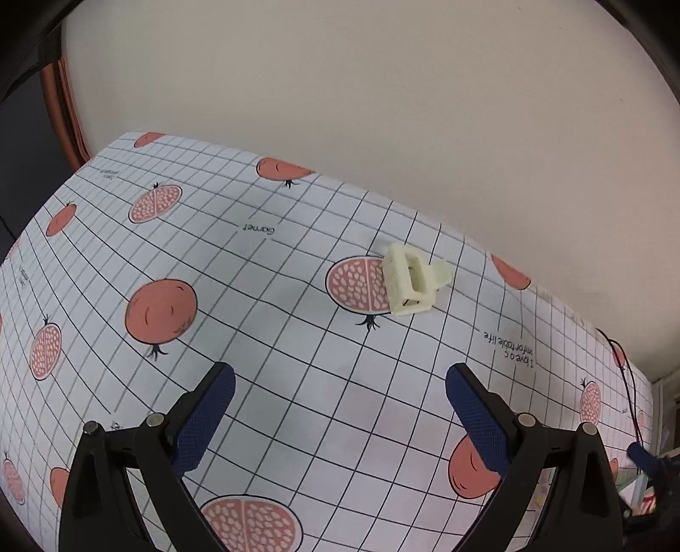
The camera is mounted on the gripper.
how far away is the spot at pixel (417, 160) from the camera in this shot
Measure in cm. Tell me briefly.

Roughly 26.9 cm.

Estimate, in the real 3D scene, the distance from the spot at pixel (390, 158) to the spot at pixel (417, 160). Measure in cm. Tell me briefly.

Around 3.3 cm.

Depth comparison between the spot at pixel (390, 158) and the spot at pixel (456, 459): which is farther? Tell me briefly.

I think the spot at pixel (390, 158).

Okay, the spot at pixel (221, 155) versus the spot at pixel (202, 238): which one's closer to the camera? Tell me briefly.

The spot at pixel (202, 238), I think.

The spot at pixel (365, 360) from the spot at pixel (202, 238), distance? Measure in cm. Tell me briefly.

It comes to 17.2 cm.

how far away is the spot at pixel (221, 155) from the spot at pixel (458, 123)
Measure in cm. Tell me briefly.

~28.3 cm

